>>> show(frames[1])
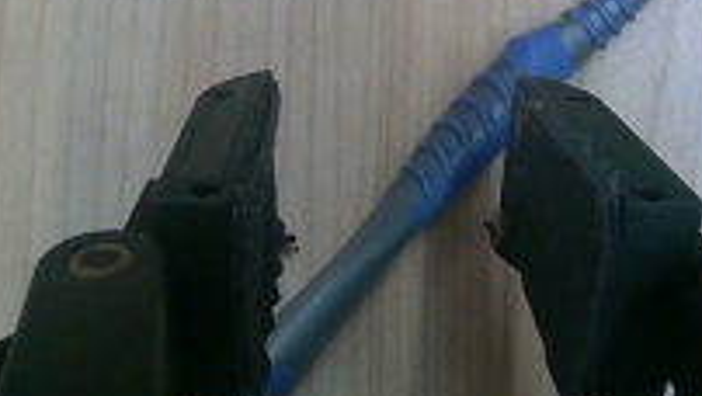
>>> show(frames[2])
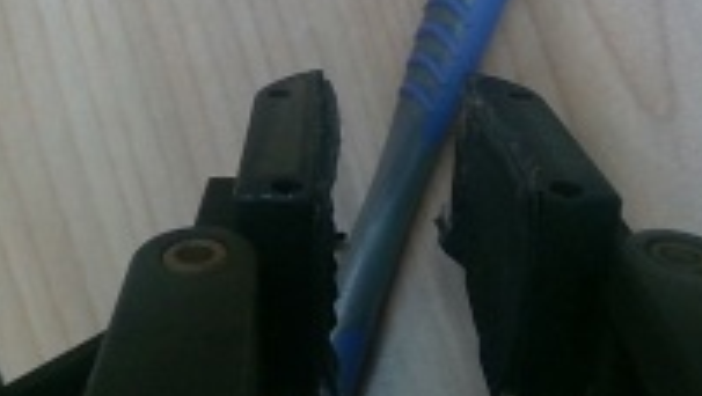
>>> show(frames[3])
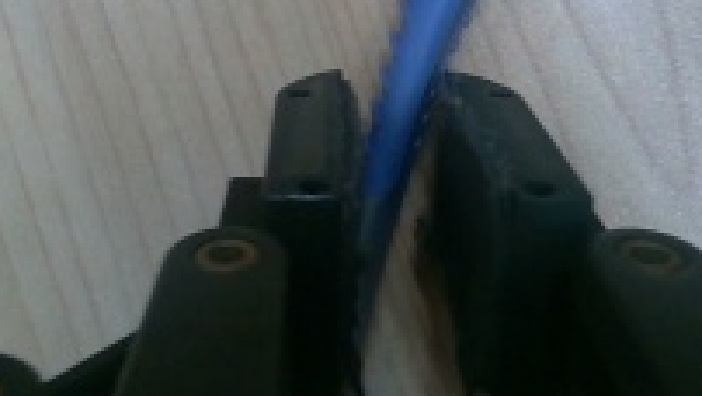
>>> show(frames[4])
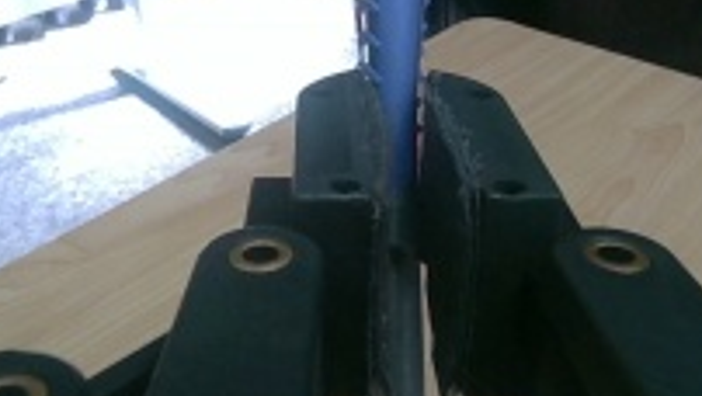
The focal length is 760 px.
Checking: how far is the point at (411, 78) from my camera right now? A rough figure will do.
around 10 centimeters
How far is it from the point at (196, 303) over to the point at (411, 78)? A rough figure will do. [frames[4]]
around 5 centimeters
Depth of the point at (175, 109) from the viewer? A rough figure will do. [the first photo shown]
around 14 centimeters
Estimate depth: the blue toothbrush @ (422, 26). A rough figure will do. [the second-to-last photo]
around 10 centimeters
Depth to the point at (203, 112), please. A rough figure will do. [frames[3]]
around 12 centimeters
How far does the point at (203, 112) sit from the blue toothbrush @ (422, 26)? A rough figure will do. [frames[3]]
around 4 centimeters
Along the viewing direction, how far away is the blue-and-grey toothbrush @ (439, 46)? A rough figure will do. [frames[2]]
around 11 centimeters
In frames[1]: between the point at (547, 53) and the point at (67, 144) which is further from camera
the point at (67, 144)
